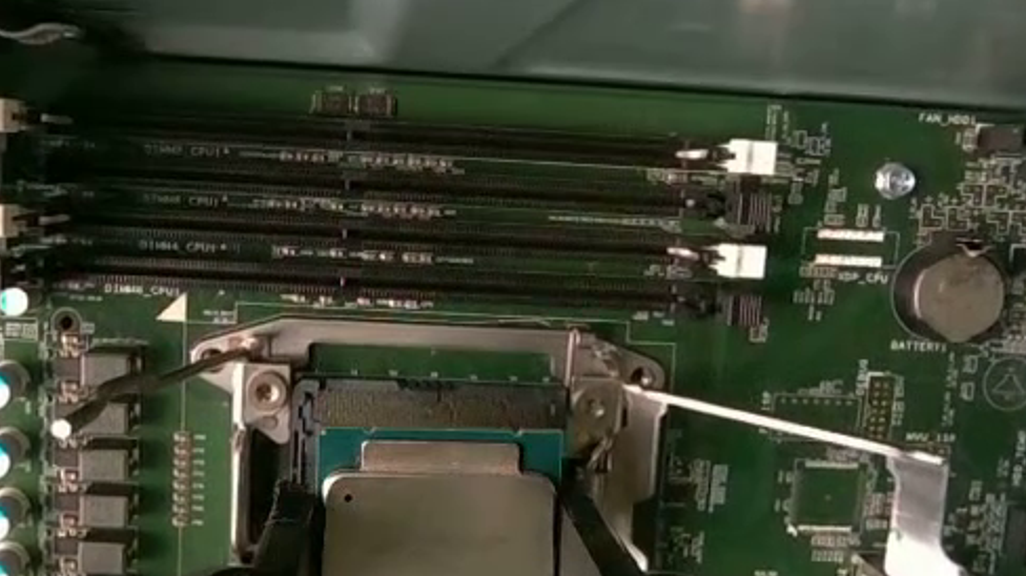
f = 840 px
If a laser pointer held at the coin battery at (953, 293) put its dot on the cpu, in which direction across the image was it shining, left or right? left
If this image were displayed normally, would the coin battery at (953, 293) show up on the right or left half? right
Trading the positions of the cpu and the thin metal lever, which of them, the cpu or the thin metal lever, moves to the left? the thin metal lever
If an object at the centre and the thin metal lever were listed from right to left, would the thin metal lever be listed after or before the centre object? before
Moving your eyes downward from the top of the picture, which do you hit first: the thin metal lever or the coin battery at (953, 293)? the coin battery
